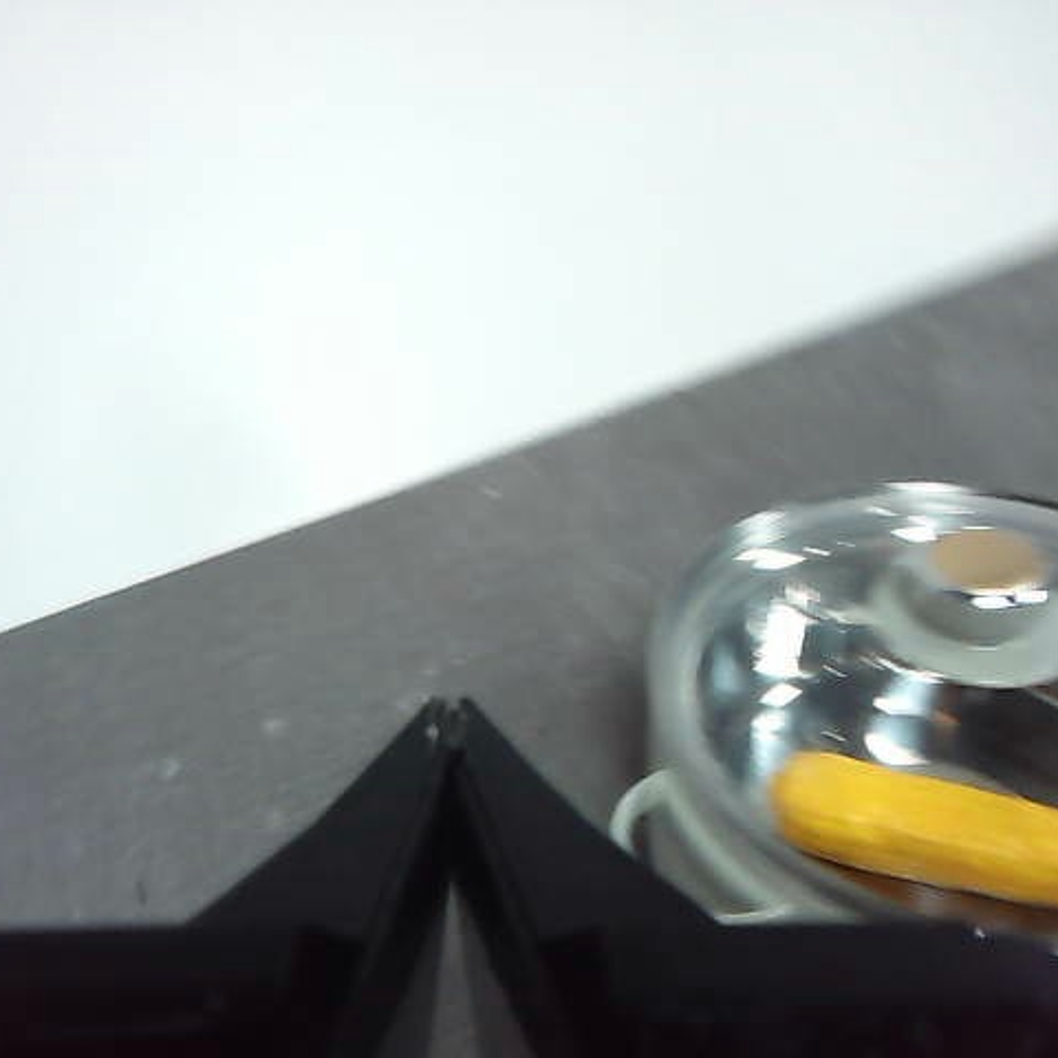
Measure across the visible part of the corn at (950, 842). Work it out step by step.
True size ≈ 4.2 cm
Edge pixels: (941, 887), (964, 783)
Size in pixels = √((964 - 941)² + (887 - 783)²) = 107 px
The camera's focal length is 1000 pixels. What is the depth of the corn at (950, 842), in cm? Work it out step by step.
Distance from the camera = focal length · true size / size in pixels = 1000 · 4.2 / 107 = 39.3 cm
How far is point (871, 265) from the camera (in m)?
0.865
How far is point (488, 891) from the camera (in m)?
0.092
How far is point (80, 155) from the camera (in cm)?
58.8
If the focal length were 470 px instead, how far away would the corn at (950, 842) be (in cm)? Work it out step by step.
Distance from the camera = focal length · true size / size in pixels = 470 · 4.2 / 107 = 18.4 cm
